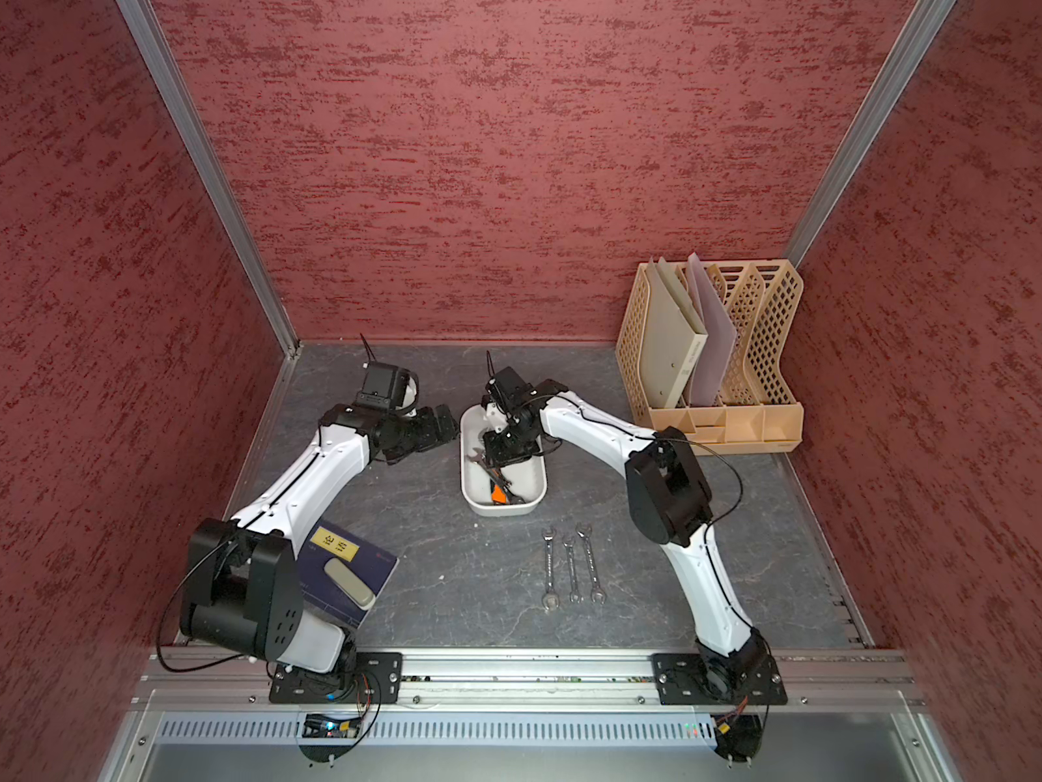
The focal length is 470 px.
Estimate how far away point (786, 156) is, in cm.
89.2
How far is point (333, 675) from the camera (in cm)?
64.5
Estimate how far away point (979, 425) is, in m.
0.656
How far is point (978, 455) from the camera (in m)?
0.658
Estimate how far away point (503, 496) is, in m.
0.948
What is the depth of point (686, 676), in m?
0.753
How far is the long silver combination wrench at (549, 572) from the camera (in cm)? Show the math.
Edge pixels: (549, 532), (549, 612)
Physical span ≈ 14.1 cm
Apparent span = 612 - 532 = 80 px
Depth = focal length · physical span / apparent span = 470 · 14.1 / 80 = 82.8 cm
